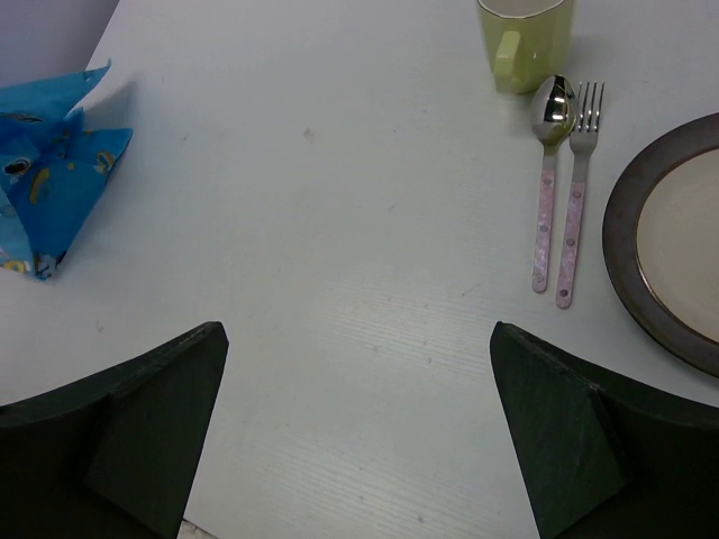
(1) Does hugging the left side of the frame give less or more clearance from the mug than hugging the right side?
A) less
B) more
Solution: B) more
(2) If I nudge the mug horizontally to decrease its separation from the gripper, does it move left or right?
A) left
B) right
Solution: A) left
